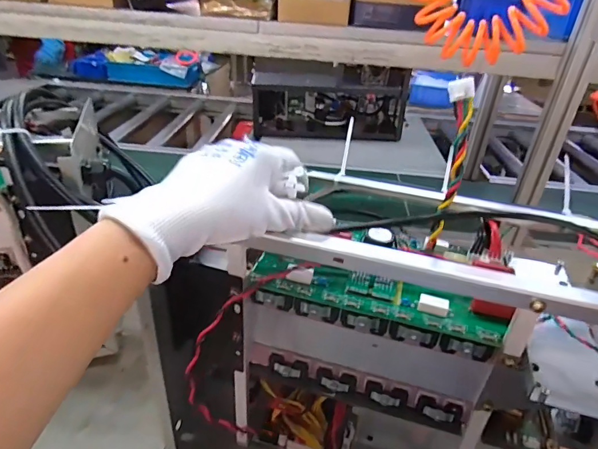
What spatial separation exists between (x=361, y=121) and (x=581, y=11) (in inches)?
33.95

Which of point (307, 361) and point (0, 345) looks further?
point (307, 361)

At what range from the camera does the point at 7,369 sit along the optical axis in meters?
0.193

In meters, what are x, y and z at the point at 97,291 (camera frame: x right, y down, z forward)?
(-0.105, 0.035, 0.216)

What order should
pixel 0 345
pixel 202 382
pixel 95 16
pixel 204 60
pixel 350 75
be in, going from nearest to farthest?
pixel 0 345
pixel 202 382
pixel 95 16
pixel 350 75
pixel 204 60

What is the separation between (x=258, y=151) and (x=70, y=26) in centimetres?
73.3

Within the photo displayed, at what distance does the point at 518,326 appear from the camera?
0.290 meters

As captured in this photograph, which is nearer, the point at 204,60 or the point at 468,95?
the point at 468,95

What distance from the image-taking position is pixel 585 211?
110.8 centimetres

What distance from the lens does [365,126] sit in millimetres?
1542

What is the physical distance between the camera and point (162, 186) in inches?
10.37

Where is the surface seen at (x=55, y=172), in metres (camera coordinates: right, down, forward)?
(-0.259, -0.056, 0.440)

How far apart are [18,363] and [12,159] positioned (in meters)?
0.292

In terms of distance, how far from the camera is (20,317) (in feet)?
0.636

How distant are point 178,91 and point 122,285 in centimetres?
185.6

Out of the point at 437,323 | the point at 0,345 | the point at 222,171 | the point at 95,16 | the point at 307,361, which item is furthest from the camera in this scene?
the point at 95,16

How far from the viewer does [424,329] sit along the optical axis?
1.021 feet

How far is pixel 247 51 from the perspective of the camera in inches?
30.62

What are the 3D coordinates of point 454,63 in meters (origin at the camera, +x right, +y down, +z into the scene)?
(0.289, -0.299, 0.762)

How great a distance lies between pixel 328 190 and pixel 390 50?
47.4 cm

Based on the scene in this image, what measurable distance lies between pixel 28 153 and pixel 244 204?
27.9 centimetres

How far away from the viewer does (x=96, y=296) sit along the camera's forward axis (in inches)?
8.50

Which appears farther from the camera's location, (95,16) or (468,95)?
(95,16)
